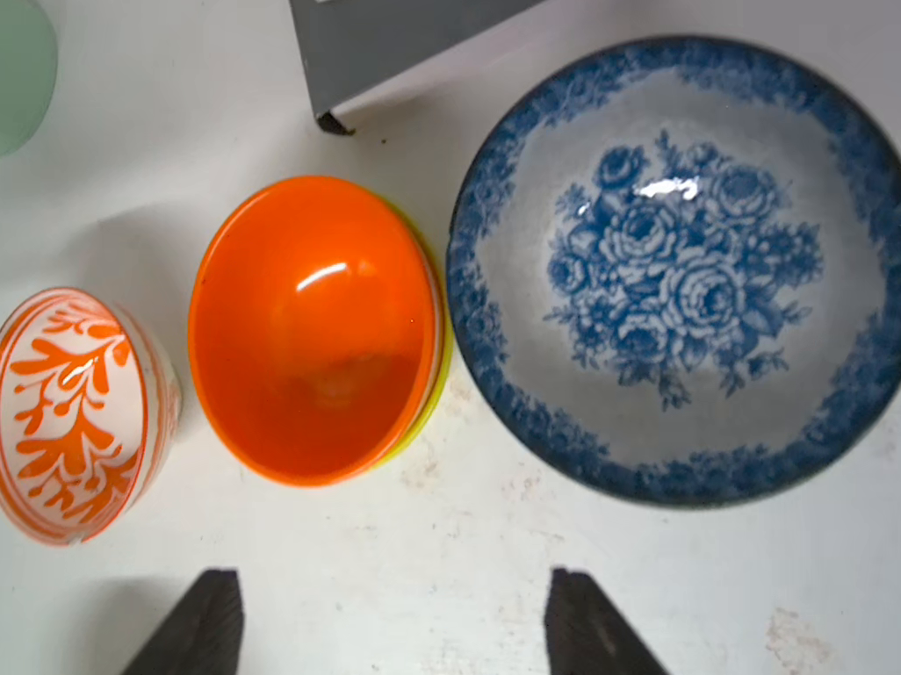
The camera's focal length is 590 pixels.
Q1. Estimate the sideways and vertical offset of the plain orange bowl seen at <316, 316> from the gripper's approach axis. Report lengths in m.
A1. Left 0.032 m, down 0.056 m.

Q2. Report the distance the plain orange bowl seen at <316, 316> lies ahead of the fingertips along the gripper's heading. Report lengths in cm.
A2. 17.7 cm.

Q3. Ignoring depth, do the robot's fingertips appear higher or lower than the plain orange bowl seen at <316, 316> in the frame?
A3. Lower.

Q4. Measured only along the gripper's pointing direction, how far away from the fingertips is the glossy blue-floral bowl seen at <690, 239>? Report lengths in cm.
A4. 11.4 cm.

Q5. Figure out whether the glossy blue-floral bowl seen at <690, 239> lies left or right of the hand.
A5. Right.

